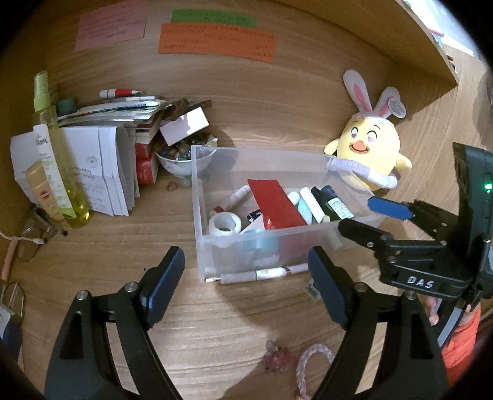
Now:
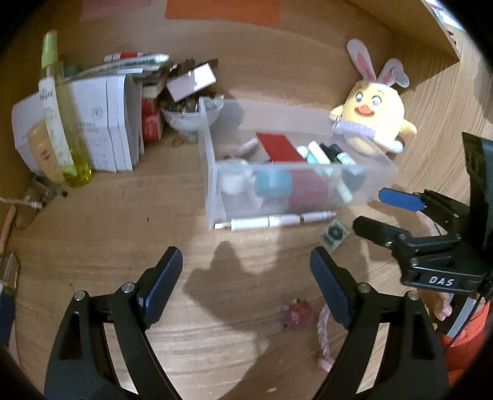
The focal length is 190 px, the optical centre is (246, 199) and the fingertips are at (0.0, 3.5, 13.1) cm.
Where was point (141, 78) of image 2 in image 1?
[132, 126]
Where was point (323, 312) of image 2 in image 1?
[302, 358]
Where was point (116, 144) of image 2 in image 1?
[111, 191]
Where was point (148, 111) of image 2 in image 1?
[142, 156]
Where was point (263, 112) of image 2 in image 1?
[256, 156]
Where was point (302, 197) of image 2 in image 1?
[290, 249]
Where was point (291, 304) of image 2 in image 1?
[273, 351]
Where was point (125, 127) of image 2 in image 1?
[119, 177]
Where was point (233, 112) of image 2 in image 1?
[225, 156]
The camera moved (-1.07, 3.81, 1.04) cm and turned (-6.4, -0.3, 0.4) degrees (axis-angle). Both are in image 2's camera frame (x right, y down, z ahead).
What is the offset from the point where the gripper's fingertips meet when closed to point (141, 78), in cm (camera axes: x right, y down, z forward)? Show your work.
Match in image 1: (132, 126)
Lens distortion: too large to triangulate
Depth by eye: about 17.5 cm
Right of the camera: about -13.2 cm
Down from the camera: about -15.1 cm
Offset = (right, down, depth) - fingertips = (-13.2, -15.1, 17.5) - (0.0, 3.5, 13.1) = (-13.2, -18.6, 4.4) cm
Between the fingers? no
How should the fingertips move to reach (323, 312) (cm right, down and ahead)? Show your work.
Match in image 1: (302, 358)
Lens distortion: too large to triangulate
Depth by eye: about 13.2 cm
Right of the camera: about 6.6 cm
Down from the camera: about 9.8 cm
Offset = (right, down, depth) - fingertips = (6.6, 9.8, 13.2) - (0.0, 3.5, 13.1) = (6.6, 6.3, 0.1) cm
Between the fingers? no
